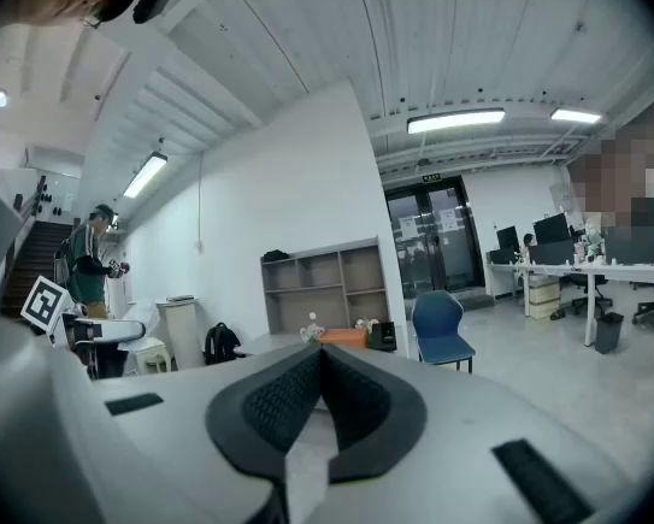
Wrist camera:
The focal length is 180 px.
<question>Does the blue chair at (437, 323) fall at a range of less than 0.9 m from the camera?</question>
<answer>Nope</answer>
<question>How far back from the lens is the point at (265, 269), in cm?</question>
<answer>138 cm</answer>
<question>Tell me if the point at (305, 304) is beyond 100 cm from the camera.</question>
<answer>Yep</answer>
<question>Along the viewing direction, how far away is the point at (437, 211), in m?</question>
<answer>3.42 m</answer>
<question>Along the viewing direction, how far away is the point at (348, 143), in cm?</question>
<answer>124 cm</answer>
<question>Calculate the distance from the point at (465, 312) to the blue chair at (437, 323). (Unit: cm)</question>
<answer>242 cm</answer>
